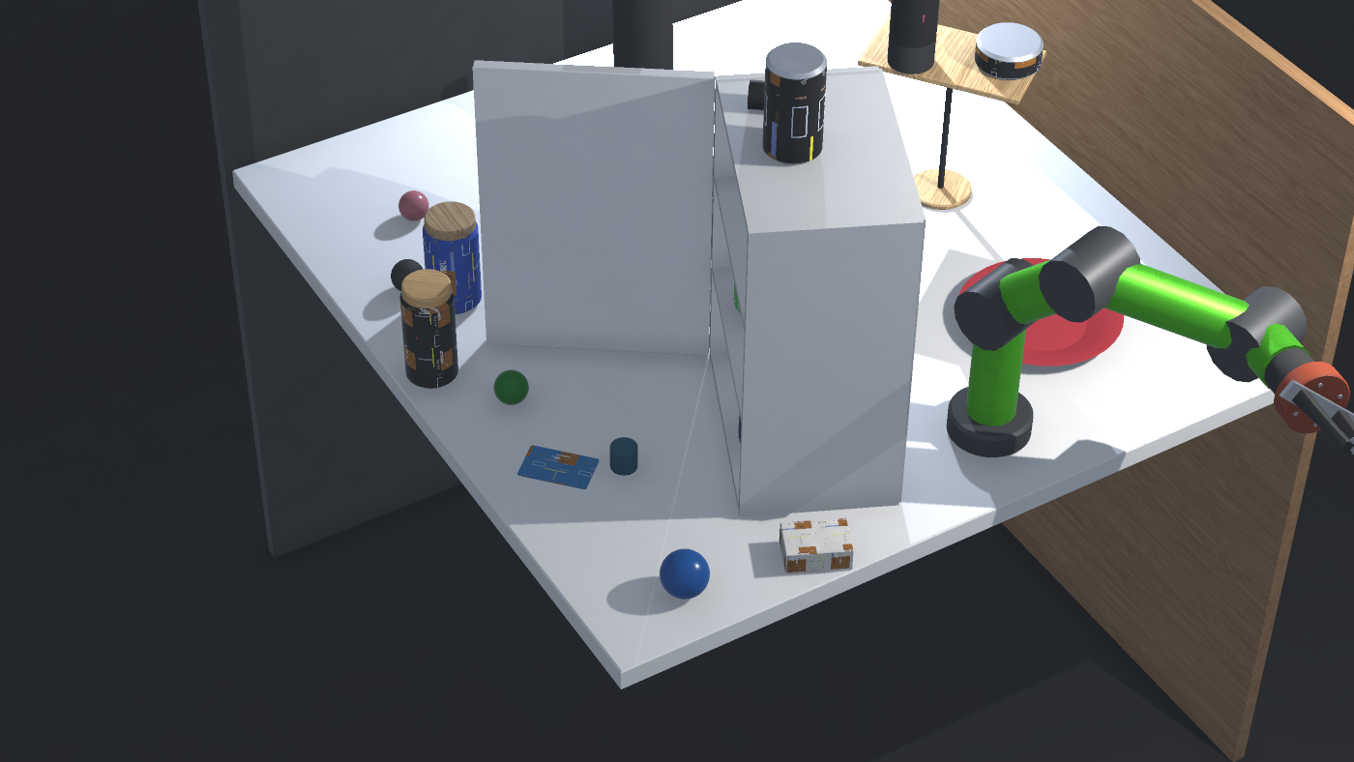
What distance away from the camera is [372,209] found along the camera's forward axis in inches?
141.97

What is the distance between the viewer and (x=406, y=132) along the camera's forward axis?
12.241ft

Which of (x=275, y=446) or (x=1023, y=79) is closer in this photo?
(x=1023, y=79)

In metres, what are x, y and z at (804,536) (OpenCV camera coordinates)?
(0.145, 0.177, 3.117)

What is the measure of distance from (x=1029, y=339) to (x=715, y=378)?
1.317ft

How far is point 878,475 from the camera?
3.164 m

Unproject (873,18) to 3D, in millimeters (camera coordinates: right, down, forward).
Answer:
(283, -522, 3944)

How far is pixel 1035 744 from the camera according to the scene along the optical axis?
389.0 cm

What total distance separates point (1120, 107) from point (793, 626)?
0.964 metres

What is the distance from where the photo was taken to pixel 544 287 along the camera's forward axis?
10.946 feet

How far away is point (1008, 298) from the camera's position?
122.42 inches

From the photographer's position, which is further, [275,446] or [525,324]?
[275,446]

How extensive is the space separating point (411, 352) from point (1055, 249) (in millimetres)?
861

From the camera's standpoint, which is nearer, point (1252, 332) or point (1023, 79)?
point (1252, 332)

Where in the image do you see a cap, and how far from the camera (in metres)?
(624,455), 3.213 metres

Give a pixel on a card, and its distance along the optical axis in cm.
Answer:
(558, 467), 324.2 cm

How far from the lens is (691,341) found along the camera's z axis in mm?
3378

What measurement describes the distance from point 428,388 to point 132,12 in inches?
84.76

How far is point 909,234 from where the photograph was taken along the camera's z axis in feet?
9.604
